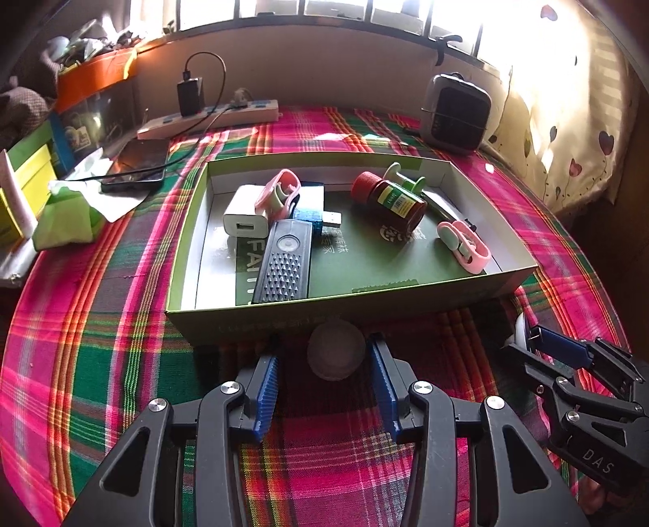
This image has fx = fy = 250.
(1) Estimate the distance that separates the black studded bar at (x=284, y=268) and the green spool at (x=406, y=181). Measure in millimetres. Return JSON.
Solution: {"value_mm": 139}
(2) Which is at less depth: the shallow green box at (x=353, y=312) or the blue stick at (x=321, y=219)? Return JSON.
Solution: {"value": "shallow green box"}
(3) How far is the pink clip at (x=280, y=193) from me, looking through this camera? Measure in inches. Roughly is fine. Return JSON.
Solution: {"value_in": 7}
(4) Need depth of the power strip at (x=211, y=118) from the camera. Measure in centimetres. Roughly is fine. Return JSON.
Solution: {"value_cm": 32}
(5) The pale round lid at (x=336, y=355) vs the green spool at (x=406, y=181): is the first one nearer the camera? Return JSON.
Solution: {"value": true}
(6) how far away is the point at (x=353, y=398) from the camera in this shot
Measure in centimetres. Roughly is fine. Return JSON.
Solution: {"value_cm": 11}
